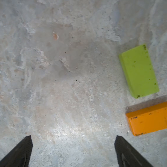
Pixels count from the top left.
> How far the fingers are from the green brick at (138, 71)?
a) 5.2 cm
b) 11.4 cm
b
